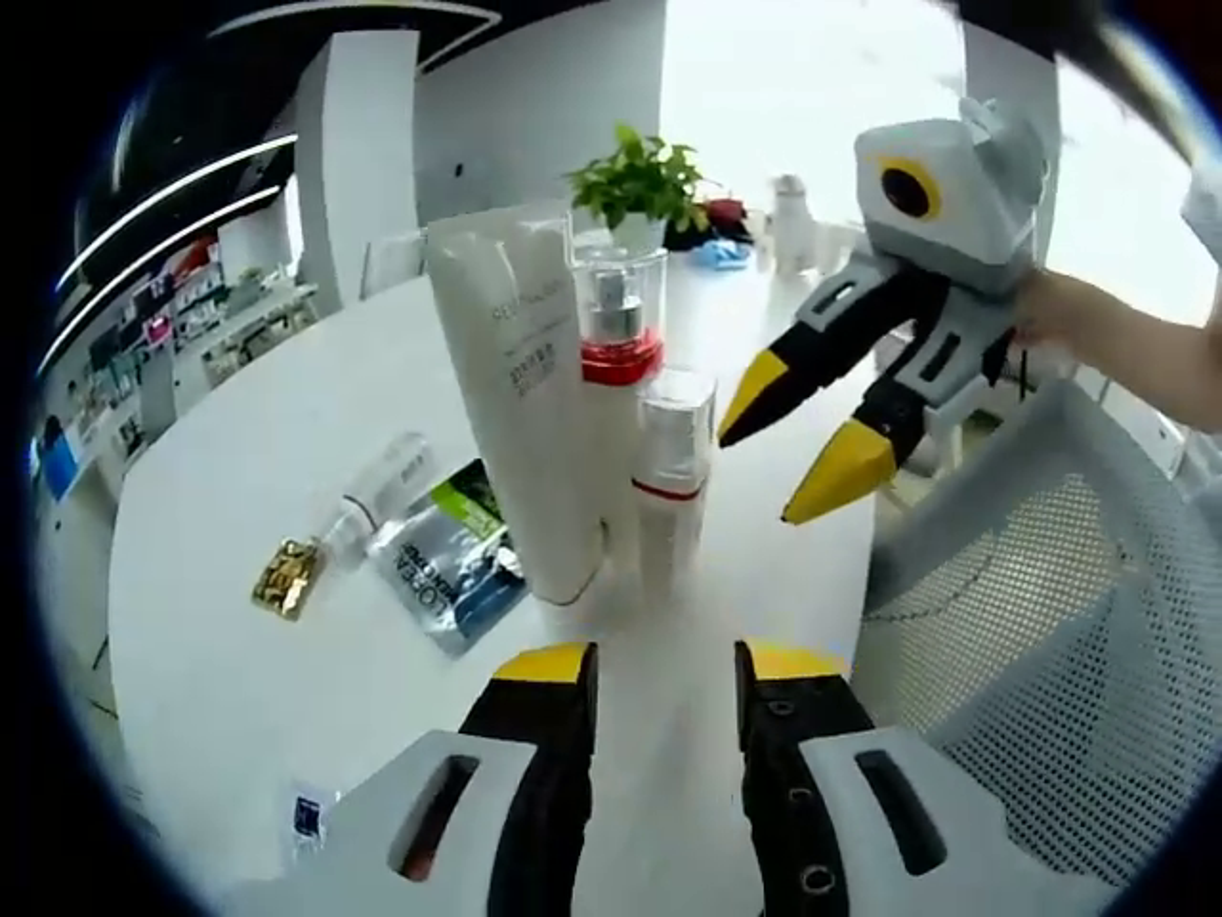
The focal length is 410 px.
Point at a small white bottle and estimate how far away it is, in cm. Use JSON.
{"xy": [676, 402], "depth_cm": 13.9}
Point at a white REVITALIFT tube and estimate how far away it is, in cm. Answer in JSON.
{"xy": [499, 262], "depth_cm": 8.7}
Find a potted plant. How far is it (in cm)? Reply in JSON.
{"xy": [642, 186], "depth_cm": 80.3}
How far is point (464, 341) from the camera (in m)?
0.088
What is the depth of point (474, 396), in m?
0.099
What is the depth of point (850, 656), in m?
0.179
